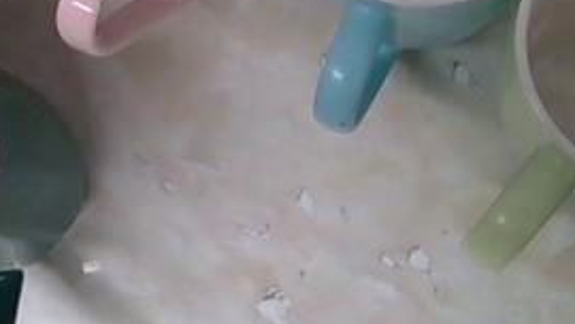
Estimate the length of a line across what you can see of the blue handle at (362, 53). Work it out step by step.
True size ≈ 4.0 cm
Edge pixels: (332, 129), (382, 4)
Size in pixels = √((382 − 332)² + (129 − 4)²) = 135 px
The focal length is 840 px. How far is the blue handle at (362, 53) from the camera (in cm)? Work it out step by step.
Depth = focal length × true size ÷ size in pixels = 840 × 4.0 ÷ 135 = 24.9 cm
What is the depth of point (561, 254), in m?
0.305
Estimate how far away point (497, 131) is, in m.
0.318
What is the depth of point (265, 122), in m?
0.338
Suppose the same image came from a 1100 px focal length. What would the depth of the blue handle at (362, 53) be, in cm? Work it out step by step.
Depth = focal length × true size ÷ size in pixels = 1100 × 4.0 ÷ 135 = 32.6 cm
